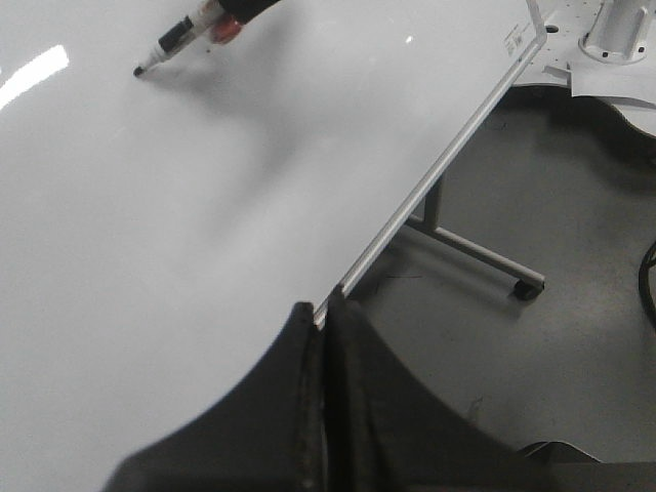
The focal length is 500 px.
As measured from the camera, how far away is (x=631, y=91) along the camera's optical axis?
1.456m

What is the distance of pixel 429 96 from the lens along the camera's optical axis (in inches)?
21.30

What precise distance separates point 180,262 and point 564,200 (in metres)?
1.335

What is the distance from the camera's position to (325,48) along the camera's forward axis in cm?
45.4

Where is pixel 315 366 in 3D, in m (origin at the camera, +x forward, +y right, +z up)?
(0.109, -0.003, -0.031)

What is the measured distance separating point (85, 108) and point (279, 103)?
0.503ft

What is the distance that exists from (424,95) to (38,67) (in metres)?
0.360

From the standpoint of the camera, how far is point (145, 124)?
36.3cm

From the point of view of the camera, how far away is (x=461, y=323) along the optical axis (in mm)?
1234

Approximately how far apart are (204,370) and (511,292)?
1.041 m

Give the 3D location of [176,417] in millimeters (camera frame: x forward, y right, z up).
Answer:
(392, -118, -151)

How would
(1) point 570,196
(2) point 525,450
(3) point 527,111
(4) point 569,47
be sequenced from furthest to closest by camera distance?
1. (3) point 527,111
2. (4) point 569,47
3. (1) point 570,196
4. (2) point 525,450

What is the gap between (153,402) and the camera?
1.244 ft

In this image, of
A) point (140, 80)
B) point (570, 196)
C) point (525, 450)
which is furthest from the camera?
point (570, 196)

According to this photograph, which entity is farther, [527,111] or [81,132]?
[527,111]

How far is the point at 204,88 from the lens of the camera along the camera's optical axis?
0.389m

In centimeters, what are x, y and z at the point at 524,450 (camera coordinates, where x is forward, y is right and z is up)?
(100.9, 38.9, -45.2)

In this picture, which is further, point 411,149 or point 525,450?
point 525,450

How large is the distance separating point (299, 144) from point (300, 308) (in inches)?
13.19

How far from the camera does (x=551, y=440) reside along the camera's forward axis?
1.055 metres

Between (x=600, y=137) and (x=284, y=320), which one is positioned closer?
(x=284, y=320)

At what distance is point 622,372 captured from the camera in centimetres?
113.8

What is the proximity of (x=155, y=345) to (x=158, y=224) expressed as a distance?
90 millimetres
